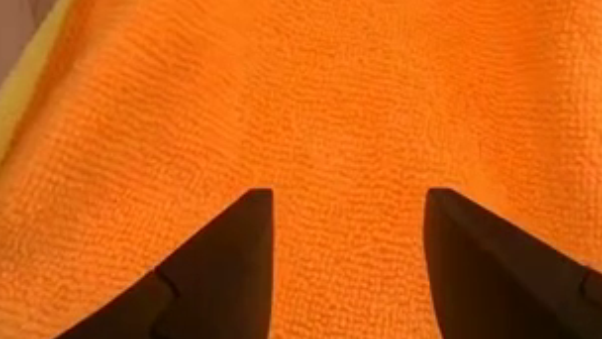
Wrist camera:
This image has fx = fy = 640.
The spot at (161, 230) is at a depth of 5.8 in.
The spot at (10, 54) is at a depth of 6.7 in.
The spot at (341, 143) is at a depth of 6.2 in.
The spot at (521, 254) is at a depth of 3.2 in.
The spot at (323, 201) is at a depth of 6.0 in.
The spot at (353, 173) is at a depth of 6.1 in.
